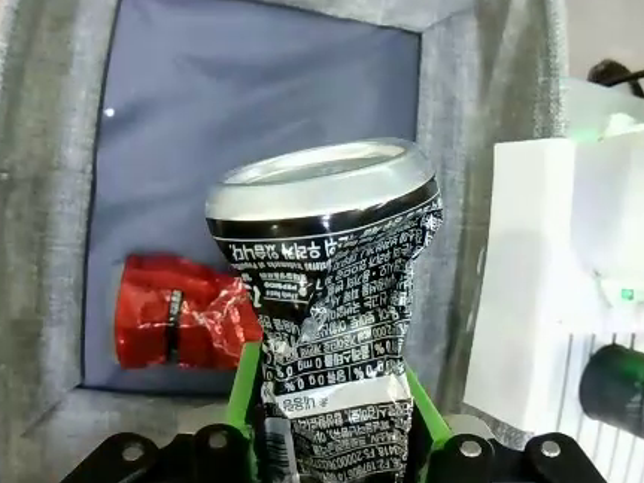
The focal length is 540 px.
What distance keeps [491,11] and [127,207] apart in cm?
21.0

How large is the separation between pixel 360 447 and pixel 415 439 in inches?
0.55

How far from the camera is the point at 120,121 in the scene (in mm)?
252

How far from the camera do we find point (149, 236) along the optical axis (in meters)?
0.257

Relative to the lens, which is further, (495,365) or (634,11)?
(634,11)

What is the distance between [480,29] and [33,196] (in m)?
0.234

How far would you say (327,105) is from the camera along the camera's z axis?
0.905ft

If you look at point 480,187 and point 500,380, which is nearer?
point 500,380

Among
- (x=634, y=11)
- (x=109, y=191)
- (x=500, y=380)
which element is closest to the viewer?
(x=500, y=380)

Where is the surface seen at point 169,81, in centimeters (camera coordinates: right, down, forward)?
(-7.6, -8.1, 25.7)

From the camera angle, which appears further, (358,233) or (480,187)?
(480,187)

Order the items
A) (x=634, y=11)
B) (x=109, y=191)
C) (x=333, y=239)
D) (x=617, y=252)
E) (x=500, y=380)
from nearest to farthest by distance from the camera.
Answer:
(x=333, y=239), (x=500, y=380), (x=109, y=191), (x=617, y=252), (x=634, y=11)

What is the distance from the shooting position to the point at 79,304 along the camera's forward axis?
248 mm

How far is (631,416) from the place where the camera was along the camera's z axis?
0.413 meters

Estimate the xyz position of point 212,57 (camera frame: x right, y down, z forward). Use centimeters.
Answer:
(-5.5, -9.4, 26.2)

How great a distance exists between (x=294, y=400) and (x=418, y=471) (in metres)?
0.032

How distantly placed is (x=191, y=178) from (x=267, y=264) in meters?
0.174

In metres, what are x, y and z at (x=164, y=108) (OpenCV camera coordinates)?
(-0.078, -0.067, 0.257)

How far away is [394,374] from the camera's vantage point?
0.365 feet

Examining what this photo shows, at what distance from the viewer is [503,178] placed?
239 millimetres

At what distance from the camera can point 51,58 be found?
0.679 feet

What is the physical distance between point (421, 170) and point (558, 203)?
137 mm

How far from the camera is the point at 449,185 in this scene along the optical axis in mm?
277
